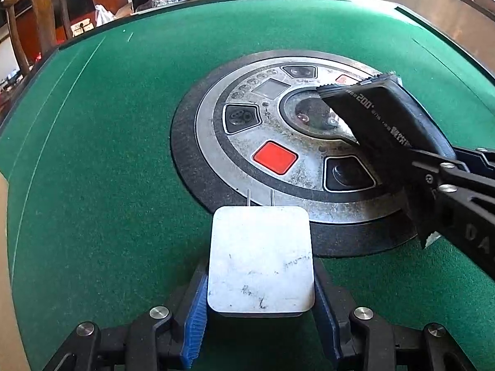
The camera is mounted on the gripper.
Carrying the packet to the white square plug adapter means a horizontal move to the left in the frame.
The way the white square plug adapter must go, vertically in the frame, to land at the packet is up.
